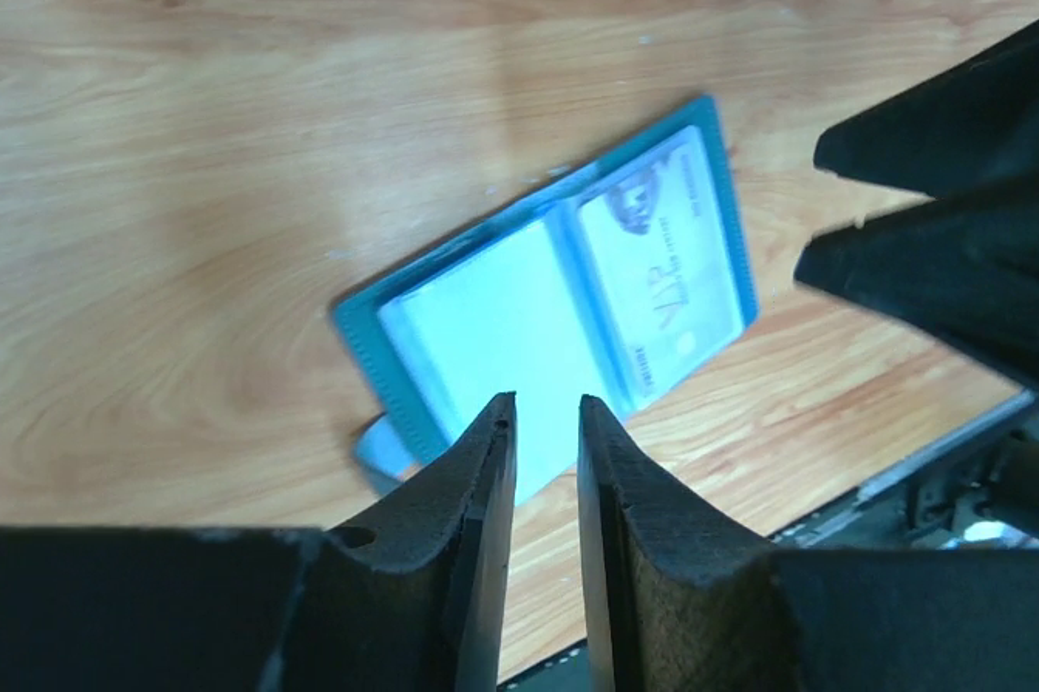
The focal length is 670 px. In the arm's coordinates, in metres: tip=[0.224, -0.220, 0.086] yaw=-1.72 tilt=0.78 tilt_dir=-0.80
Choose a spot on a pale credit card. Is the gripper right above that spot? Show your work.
Pale credit card: pixel (665, 267)
Spot straight below the gripper: (425, 323)
Gap right in the image ≈ 0.095 m
Gap up in the image ≈ 0.010 m
Image right, in the arm's axes = (cos(yaw), sin(yaw)) = (cos(-1.72), sin(-1.72)) = (-0.149, -0.989)
Image up, in the arm's axes = (-sin(yaw), cos(yaw)) = (0.989, -0.149)
Move = gap right * image right + gap up * image up = 0.095 * (-0.149, -0.989) + 0.010 * (0.989, -0.149) = (-0.004, -0.095) m
Goal = tip + move = (0.224, -0.220) + (-0.004, -0.095) = (0.220, -0.315) m
Length of the move = sqrt((-0.004)^2 + (-0.095)^2) = 0.095 m
Lined up (within 0.02 m)? 0.095 >= 0.02, so no
